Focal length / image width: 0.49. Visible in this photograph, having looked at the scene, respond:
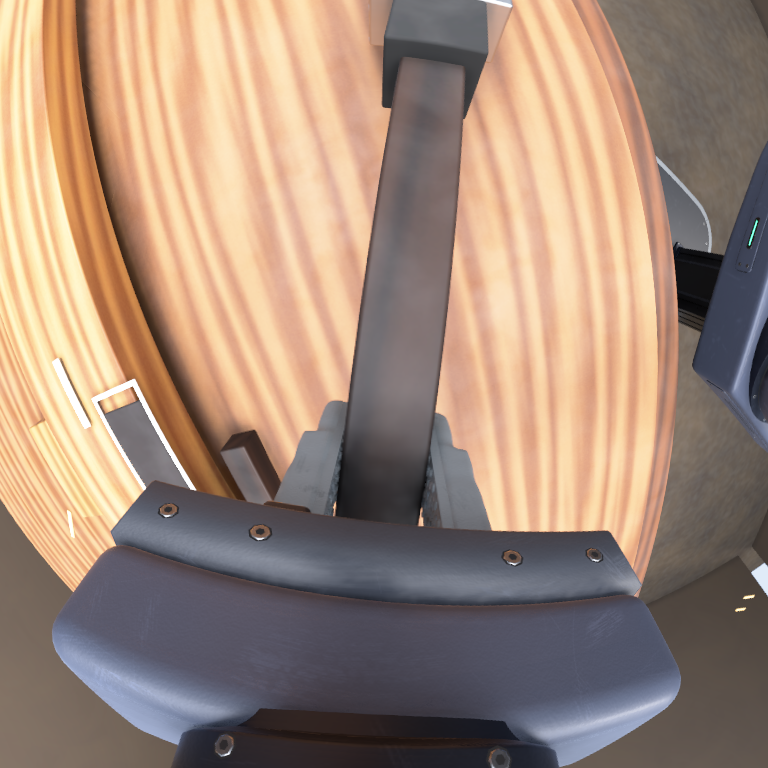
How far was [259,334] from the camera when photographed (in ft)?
0.905

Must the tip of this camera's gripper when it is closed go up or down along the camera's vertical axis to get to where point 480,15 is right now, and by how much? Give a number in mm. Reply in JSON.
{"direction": "up", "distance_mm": 193}

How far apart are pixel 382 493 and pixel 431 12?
210 mm

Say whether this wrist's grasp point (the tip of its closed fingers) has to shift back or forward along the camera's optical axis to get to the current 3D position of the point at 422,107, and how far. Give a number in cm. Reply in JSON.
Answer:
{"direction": "back", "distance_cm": 4.0}

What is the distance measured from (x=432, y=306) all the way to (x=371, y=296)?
21mm

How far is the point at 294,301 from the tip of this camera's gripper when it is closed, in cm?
14.6

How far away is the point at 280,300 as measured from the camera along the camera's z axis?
0.265 meters

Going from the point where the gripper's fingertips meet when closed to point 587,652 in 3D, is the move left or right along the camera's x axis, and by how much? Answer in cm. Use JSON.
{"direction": "right", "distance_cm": 3.4}

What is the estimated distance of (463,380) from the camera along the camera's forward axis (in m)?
0.286

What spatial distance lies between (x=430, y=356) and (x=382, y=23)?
196mm

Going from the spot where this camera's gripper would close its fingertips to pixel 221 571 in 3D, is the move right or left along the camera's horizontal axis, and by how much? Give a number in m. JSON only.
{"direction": "left", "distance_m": 0.029}

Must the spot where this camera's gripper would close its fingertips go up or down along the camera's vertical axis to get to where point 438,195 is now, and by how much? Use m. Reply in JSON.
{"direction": "up", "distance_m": 0.087}

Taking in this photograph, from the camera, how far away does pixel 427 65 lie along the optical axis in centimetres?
12.2

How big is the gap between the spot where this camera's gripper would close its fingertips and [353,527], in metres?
0.092

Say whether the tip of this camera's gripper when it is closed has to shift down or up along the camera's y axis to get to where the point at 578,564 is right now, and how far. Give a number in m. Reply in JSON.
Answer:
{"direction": "down", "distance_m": 0.019}

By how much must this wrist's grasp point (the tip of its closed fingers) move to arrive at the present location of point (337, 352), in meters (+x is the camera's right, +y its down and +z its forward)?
(-0.035, -0.043, 0.117)

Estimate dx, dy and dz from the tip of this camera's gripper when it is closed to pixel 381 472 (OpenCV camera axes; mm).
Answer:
(-1, 11, -39)

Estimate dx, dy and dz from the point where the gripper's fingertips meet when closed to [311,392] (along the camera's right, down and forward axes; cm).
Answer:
(-5.8, -1.2, 13.1)

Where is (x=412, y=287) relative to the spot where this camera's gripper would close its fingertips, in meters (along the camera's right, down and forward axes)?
(0.009, -0.051, -0.039)

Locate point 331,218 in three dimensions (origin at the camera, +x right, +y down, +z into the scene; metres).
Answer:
(-0.037, -0.115, 0.241)
